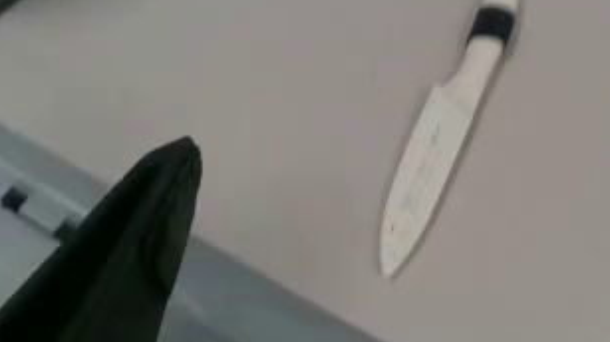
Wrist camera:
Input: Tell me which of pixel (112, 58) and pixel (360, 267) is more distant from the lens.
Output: pixel (112, 58)
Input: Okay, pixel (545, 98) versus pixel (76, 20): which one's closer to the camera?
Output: pixel (545, 98)
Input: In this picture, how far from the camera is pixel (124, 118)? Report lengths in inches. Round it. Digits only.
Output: 15
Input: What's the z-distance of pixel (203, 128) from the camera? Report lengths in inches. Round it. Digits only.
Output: 15
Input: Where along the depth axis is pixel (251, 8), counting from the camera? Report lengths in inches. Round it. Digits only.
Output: 16
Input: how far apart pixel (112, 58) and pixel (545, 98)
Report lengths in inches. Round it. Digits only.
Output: 10
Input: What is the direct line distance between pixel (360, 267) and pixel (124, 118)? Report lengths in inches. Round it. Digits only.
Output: 6
